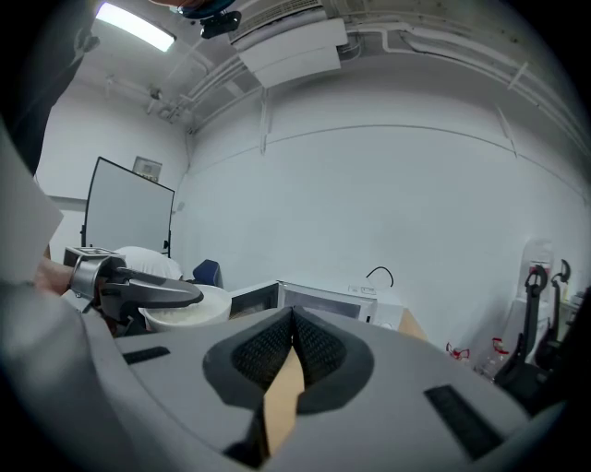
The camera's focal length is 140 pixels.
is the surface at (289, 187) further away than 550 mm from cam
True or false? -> True.
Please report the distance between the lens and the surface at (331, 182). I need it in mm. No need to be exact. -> 962 mm.
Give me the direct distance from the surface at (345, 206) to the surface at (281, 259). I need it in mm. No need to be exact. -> 631 mm.
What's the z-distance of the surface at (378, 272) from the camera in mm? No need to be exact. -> 821 mm.
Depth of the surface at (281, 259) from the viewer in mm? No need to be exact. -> 1092 mm.
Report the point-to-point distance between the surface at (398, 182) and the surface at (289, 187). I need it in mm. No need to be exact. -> 806 mm.
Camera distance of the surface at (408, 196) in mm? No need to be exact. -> 757 mm.
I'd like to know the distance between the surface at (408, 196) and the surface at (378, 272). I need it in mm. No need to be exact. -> 544 mm.
